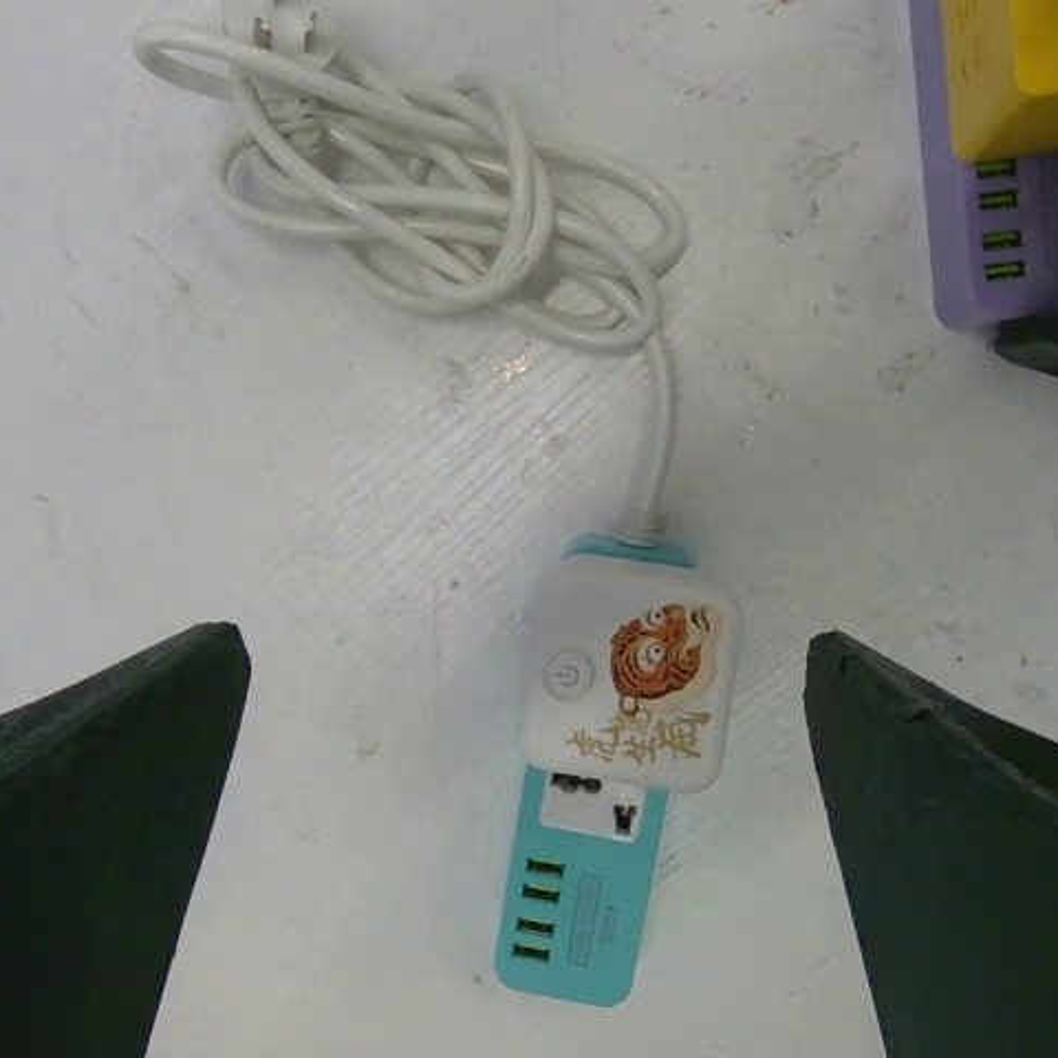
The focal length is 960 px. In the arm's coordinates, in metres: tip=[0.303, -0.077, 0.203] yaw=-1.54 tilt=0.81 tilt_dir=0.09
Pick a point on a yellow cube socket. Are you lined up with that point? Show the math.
Yellow cube socket: at (1056, 89)
Where the gripper would land if lowered straight down: (563, 571)
Error right in the image ≈ 0.122 m
Error up in the image ≈ 0.122 m
Image right, in the arm's axes = (cos(yaw), sin(yaw)) = (cos(-1.54), sin(-1.54)) = (0.031, -1.000)
Image up, in the arm's axes = (-sin(yaw), cos(yaw)) = (1.000, 0.031)
Move = error right × image right + error up × image up = 0.122 × (0.031, -1.000) + 0.122 × (1.000, 0.031) = (0.126, -0.118) m
Goal = tip + move = (0.303, -0.077) + (0.126, -0.118) = (0.429, -0.195) m
Distance to move = √(0.126² + (-0.118)²) = 0.173 m
Lined up (within 0.02 m)? 0.173 ≥ 0.02, so no
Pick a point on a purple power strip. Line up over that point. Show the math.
Purple power strip: at (1017, 252)
Where the gripper would land if lowered straight down: (563, 571)
Error right in the image ≈ 0.137 m
Error up in the image ≈ 0.095 m
Image right, in the arm's axes = (cos(yaw), sin(yaw)) = (cos(-1.54), sin(-1.54)) = (0.031, -1.000)
Image up, in the arm's axes = (-sin(yaw), cos(yaw)) = (1.000, 0.031)
Move = error right × image right + error up × image up = 0.137 × (0.031, -1.000) + 0.095 × (1.000, 0.031) = (0.099, -0.134) m
Goal = tip + move = (0.303, -0.077) + (0.099, -0.134) = (0.402, -0.211) m
Distance to move = √(0.099² + (-0.134)²) = 0.167 m
Already lined up (within 0.02 m)? 0.167 ≥ 0.02, so no
